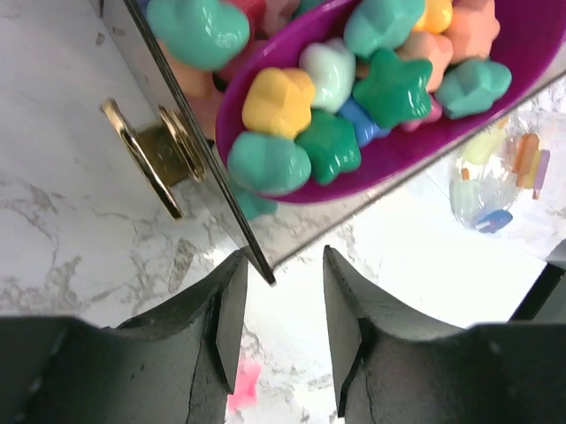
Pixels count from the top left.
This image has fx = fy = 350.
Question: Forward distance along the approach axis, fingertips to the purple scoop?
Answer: 4.5 cm

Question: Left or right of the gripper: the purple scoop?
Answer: right

